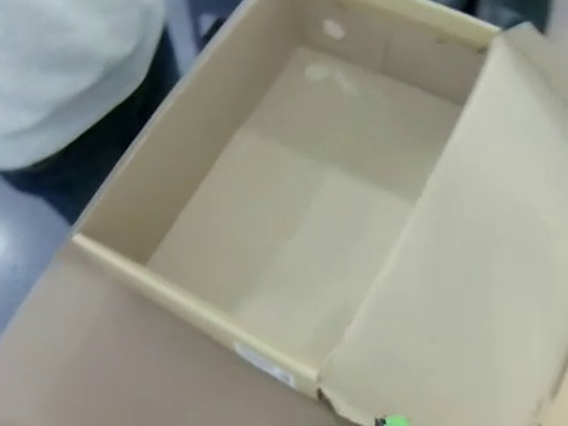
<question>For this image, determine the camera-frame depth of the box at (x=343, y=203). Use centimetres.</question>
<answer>50.4</answer>
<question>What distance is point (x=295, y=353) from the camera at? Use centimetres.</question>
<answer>44.5</answer>
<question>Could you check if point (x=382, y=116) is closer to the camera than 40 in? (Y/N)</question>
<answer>Y</answer>
